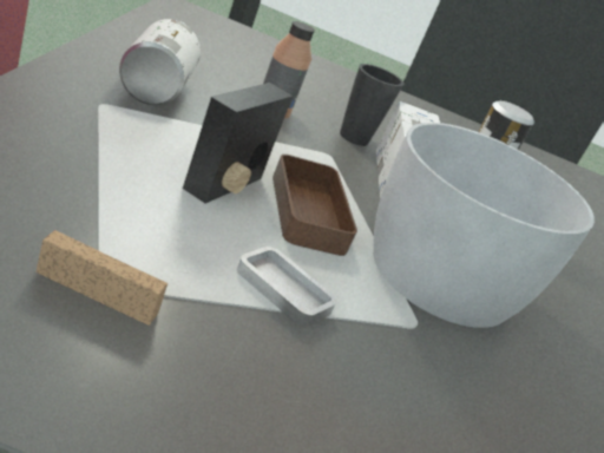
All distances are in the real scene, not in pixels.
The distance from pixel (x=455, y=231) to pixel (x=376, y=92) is 34.7 centimeters.
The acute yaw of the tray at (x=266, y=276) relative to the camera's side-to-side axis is 40°.
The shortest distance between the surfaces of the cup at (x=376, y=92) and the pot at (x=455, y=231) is 17.7 centimeters.
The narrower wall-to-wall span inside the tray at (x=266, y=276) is 3.7 centimeters.
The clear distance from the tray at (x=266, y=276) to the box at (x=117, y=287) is 9.6 centimeters.
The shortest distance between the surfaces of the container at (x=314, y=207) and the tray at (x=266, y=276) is 4.1 centimeters.
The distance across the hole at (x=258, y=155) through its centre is 3.2 centimeters.
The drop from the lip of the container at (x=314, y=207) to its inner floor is 2.4 centimeters.
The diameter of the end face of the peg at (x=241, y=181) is 2.8 centimeters.
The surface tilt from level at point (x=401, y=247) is 79°.
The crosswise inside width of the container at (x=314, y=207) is 6.3 centimeters.
